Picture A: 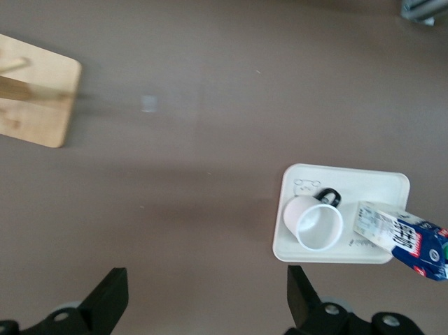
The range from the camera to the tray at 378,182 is 23.9 inches.
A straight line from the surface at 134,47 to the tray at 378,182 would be 22.8 inches long.
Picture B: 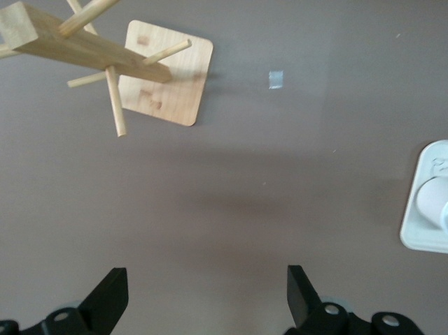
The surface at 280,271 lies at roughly 23.1 inches from the camera.
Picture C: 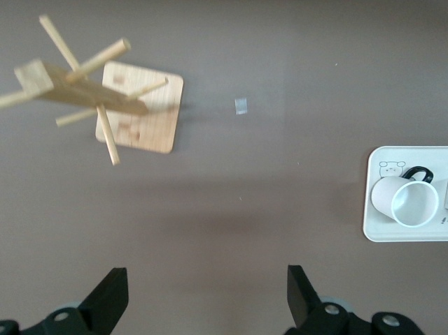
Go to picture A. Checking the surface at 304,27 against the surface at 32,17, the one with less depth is the surface at 32,17.
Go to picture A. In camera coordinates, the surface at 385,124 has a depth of 23.1 inches.
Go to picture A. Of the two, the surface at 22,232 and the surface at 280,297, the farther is the surface at 280,297.
